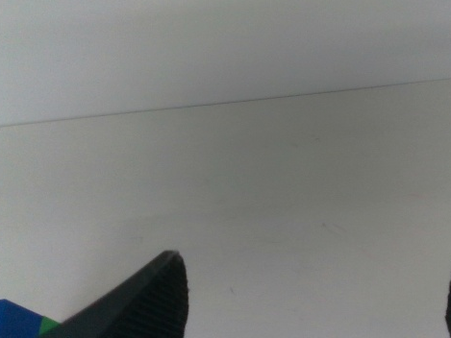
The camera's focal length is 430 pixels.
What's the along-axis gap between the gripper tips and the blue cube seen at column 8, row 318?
19.7 centimetres
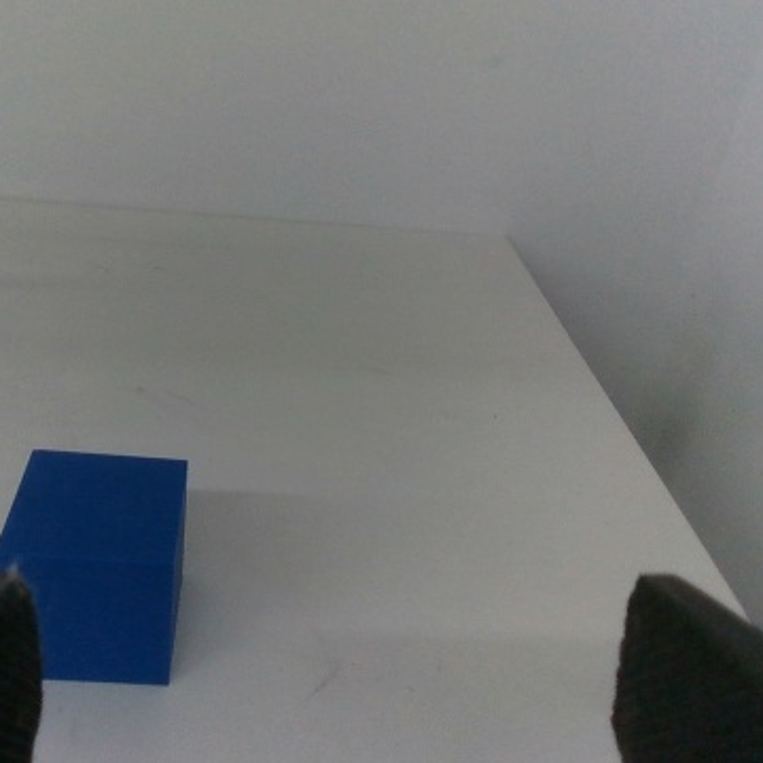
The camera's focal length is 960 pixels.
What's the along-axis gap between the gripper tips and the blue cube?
13.3 centimetres
